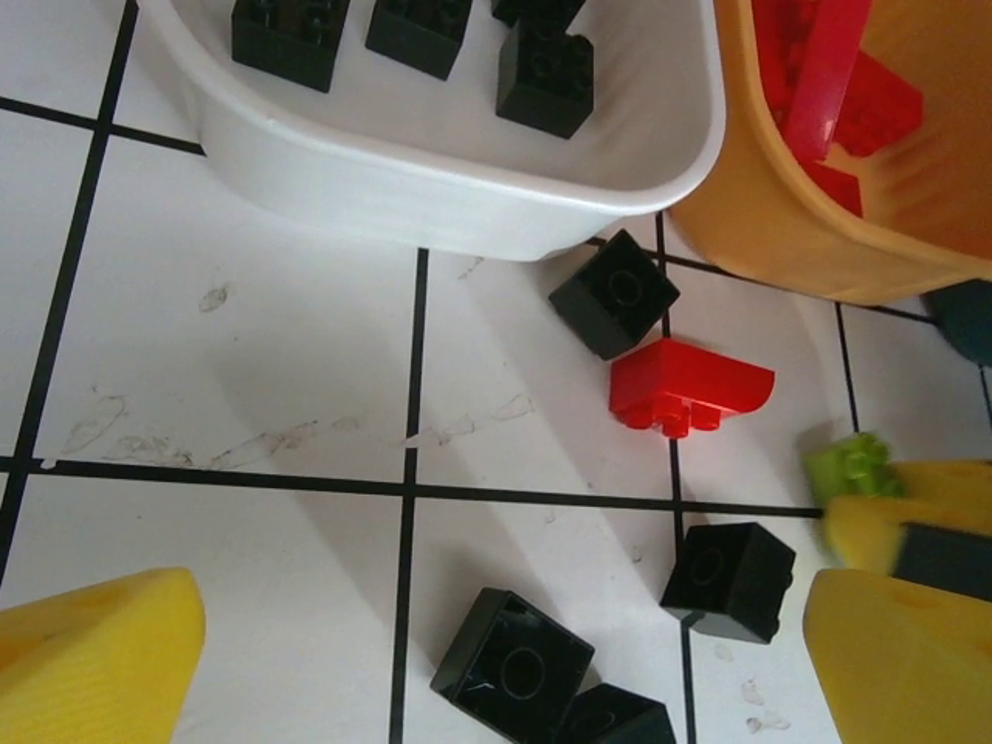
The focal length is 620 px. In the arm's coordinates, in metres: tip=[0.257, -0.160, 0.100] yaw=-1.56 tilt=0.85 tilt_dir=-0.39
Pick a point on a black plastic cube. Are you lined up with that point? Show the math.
Black plastic cube: pixel (512, 670)
Going straight down, the gripper lands at: (367, 584)
Gap right in the image ≈ 0.036 m
Gap up in the image ≈ -0.022 m
Image right, in the arm's axes = (cos(yaw), sin(yaw)) = (cos(-1.56), sin(-1.56)) = (0.011, -1.000)
Image up, in the arm's axes = (-sin(yaw), cos(yaw)) = (1.000, 0.011)
Move = gap right · image right + gap up · image up = 0.036 · (0.011, -1.000) + (-0.022) · (1.000, 0.011) = (-0.022, -0.036) m
Target = tip + move = (0.257, -0.160) + (-0.022, -0.036) = (0.235, -0.196) m
Length of the move = √((-0.022)² + (-0.036)²) = 0.042 m
Lined up (within 0.02 m)? 0.042 ≥ 0.02, so no
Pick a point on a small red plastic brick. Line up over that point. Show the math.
Small red plastic brick: pixel (673, 386)
Going straight down, the gripper lands at: (367, 584)
Gap right in the image ≈ 0.087 m
Gap up in the image ≈ 0.060 m
Image right, in the arm's axes = (cos(yaw), sin(yaw)) = (cos(-1.56), sin(-1.56)) = (0.011, -1.000)
Image up, in the arm's axes = (-sin(yaw), cos(yaw)) = (1.000, 0.011)
Move = gap right · image right + gap up · image up = 0.087 · (0.011, -1.000) + 0.060 · (1.000, 0.011) = (0.061, -0.086) m
Target = tip + move = (0.257, -0.160) + (0.061, -0.086) = (0.318, -0.246) m
Length of the move = √(0.061² + (-0.086)²) = 0.105 m
Lined up already (within 0.02 m)? 0.105 ≥ 0.02, so no
